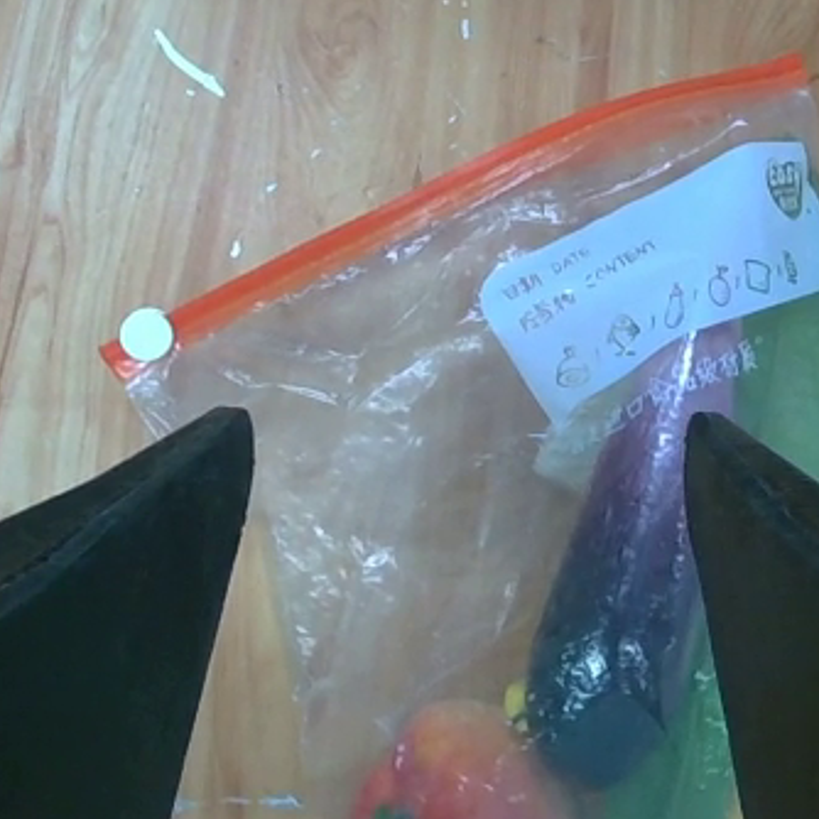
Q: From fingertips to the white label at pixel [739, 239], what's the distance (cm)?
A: 16.5
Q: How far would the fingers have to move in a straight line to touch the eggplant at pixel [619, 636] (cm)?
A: 13.7
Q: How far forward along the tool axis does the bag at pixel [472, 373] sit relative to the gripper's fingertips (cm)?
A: 13.0
